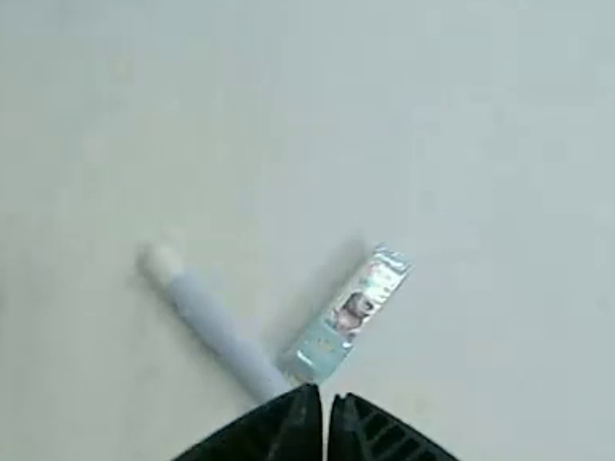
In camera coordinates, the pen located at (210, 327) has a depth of 26 cm.
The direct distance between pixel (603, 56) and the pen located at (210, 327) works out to 26 cm.
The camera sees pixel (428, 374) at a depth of 28 cm.
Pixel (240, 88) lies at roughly 30 cm from the camera.
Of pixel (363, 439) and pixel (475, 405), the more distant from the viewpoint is pixel (475, 405).
